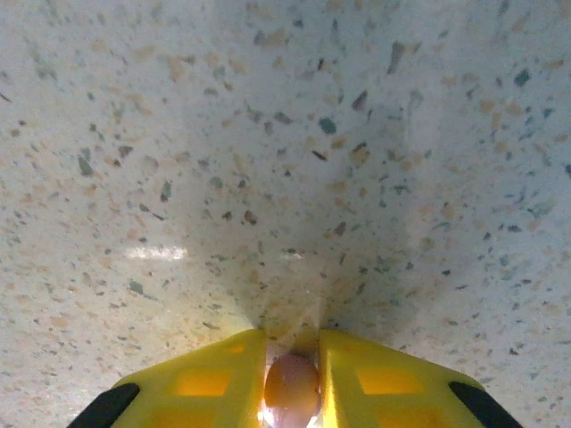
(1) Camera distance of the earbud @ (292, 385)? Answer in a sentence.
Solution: The camera is 8.9 cm from the earbud @ (292, 385).
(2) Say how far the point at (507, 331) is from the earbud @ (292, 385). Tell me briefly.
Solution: Approximately 5.7 cm.
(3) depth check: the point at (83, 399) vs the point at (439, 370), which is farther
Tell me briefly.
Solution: The point at (83, 399), I'd say.
